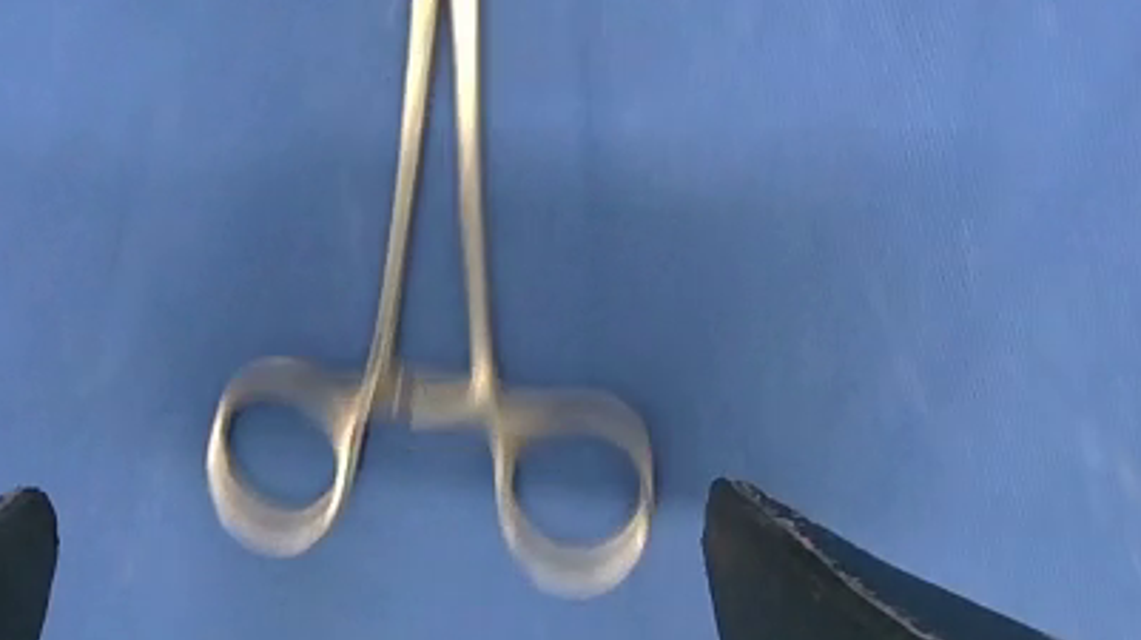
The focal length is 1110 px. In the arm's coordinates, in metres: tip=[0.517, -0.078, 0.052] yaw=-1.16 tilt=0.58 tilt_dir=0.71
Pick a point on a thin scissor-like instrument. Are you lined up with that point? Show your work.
Thin scissor-like instrument: pixel (516, 416)
Going straight down, the gripper lands at: (421, 424)
Gap right in the picture ≈ 0.014 m
Gap up in the picture ≈ 0.003 m
Picture right, in the arm's axes = (cos(yaw), sin(yaw)) = (cos(-1.16), sin(-1.16)) = (0.399, -0.917)
Picture up, in the arm's axes = (-sin(yaw), cos(yaw)) = (0.917, 0.399)
Move = gap right × picture right + gap up × picture up = 0.014 × (0.399, -0.917) + 0.003 × (0.917, 0.399) = (0.008, -0.012) m
Target = tip + move = (0.517, -0.078) + (0.008, -0.012) = (0.525, -0.090) m
Distance to move = √(0.008² + (-0.012)²) = 0.014 m
Lined up (within 0.02 m)? 0.014 < 0.02, so yes
